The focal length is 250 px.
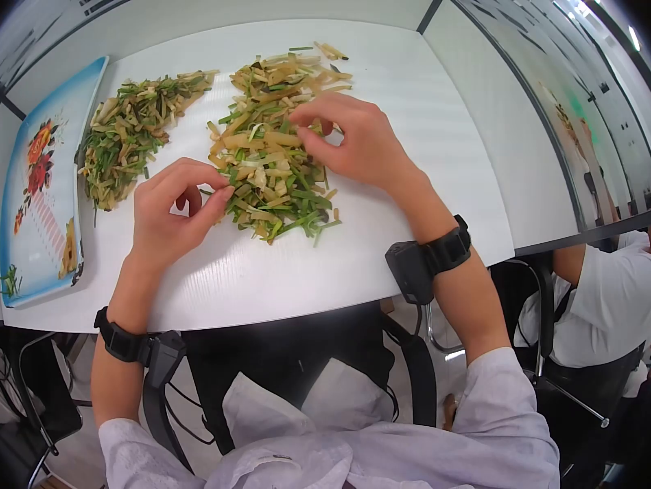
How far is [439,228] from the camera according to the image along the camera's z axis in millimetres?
238

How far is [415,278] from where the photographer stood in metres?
0.248

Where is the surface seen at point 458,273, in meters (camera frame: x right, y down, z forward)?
(0.140, 0.031, 0.235)

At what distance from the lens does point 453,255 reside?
233mm

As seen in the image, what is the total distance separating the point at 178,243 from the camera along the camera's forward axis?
7.63 inches

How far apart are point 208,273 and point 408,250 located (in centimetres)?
20.9

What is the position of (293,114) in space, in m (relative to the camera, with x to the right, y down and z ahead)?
(-0.030, -0.127, 0.220)

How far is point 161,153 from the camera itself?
253 mm

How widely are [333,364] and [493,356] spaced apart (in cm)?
27.3

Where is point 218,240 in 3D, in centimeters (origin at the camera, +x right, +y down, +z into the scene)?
(-11.5, -0.4, 25.1)

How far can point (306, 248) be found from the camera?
0.265 meters

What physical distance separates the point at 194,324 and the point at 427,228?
10.51 inches

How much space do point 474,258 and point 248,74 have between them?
14.13 inches

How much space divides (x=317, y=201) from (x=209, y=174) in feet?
0.392

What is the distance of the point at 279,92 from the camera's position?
26.5 centimetres

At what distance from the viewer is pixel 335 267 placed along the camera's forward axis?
271 millimetres

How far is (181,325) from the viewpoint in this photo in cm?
23.1
